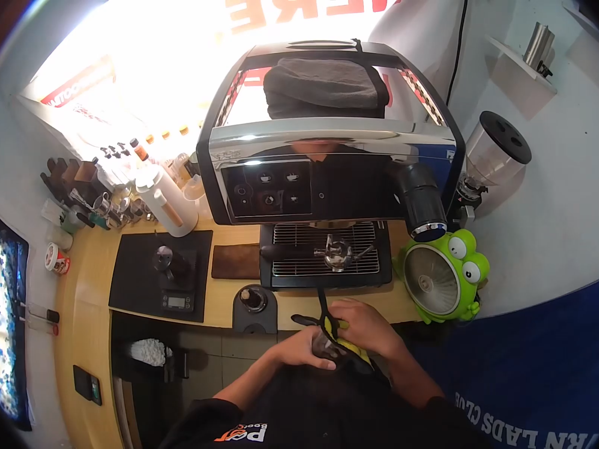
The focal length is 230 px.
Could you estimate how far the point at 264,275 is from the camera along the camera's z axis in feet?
1.693

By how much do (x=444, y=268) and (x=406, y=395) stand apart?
27.8 centimetres

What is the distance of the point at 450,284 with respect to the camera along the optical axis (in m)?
0.408

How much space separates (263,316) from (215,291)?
16.3cm

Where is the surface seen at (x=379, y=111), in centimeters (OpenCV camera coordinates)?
(8.6, -12.6, 22.1)

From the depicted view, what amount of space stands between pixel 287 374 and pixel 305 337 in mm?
85

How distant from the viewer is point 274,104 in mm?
241

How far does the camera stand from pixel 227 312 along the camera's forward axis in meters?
0.595

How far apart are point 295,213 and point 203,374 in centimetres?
163.6

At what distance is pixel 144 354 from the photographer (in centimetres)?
69.9

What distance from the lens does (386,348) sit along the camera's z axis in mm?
321

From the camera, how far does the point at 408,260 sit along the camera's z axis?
0.542m

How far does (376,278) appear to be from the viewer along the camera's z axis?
19.76 inches

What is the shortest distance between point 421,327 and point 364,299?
0.320m

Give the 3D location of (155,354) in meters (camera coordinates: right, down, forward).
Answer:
(-0.640, 0.553, 0.736)

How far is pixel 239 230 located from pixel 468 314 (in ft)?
2.242

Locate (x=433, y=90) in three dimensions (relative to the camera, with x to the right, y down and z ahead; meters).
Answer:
(0.182, -0.188, 0.238)

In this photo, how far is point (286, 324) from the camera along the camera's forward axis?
58.1 cm
